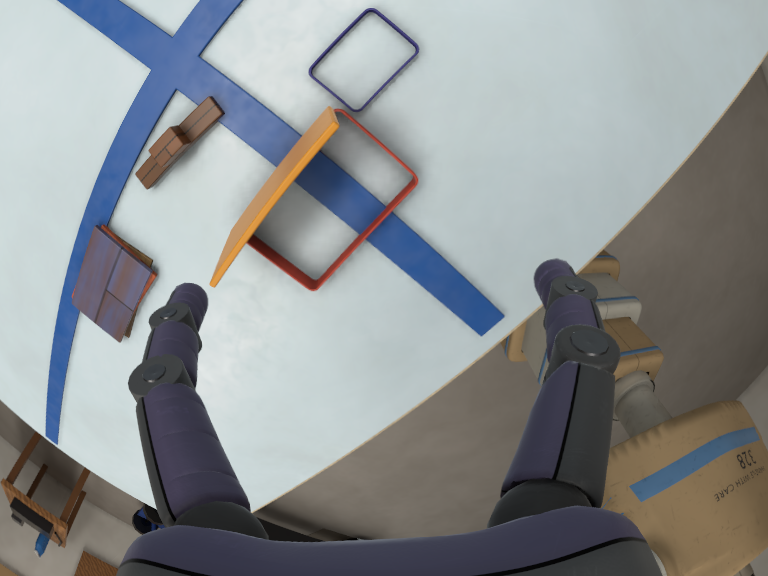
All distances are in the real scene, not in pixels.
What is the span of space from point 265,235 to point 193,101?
201 millimetres

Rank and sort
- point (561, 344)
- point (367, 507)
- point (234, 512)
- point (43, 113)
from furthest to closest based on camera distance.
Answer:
point (367, 507)
point (43, 113)
point (561, 344)
point (234, 512)

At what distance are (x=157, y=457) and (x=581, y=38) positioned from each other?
21.36 inches

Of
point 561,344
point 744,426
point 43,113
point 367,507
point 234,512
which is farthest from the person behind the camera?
point 367,507

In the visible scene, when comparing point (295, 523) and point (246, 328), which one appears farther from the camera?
point (295, 523)

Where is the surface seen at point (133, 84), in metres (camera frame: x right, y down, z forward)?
(-0.326, -0.265, 0.335)

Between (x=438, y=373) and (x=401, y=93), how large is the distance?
1.398 ft

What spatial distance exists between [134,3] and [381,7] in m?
0.33

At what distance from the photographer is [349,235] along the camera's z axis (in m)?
0.46

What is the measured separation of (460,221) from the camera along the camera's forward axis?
455mm

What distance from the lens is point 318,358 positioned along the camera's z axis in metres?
0.55

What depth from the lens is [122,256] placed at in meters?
0.43

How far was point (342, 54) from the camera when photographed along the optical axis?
0.35 m

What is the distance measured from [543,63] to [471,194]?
200 mm

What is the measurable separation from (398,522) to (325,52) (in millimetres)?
3023

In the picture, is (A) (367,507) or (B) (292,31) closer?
(B) (292,31)

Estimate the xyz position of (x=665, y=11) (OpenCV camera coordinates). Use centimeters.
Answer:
(41.4, -40.7, 29.7)

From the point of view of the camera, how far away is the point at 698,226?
1.34 m

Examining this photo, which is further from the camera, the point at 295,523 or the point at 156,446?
the point at 295,523

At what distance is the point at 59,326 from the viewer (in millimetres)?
497

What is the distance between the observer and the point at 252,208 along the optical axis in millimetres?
342

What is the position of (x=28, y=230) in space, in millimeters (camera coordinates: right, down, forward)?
(-630, -102, 407)

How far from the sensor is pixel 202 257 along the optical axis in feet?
1.51
